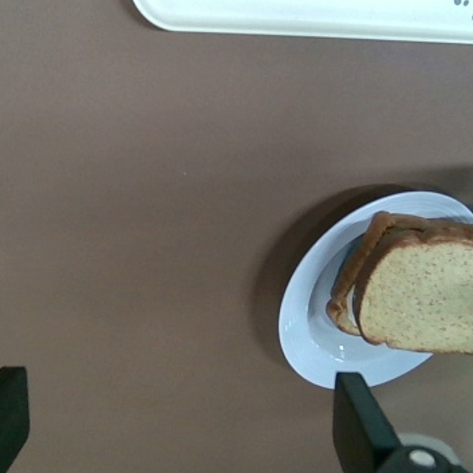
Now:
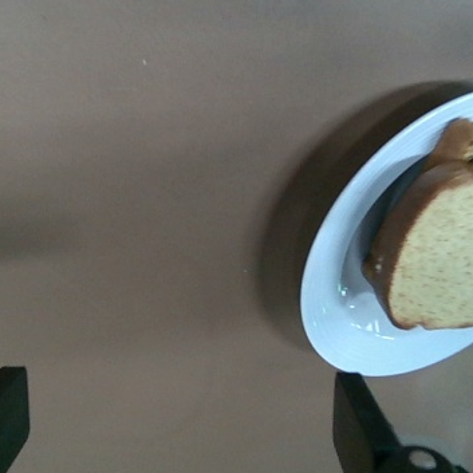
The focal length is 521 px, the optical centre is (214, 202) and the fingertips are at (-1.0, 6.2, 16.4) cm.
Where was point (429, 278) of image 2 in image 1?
[389, 308]
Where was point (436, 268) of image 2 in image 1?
[393, 302]
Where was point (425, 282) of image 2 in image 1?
[386, 311]
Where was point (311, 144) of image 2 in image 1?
[289, 221]
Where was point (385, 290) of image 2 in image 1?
[356, 312]
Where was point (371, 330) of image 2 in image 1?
[337, 354]
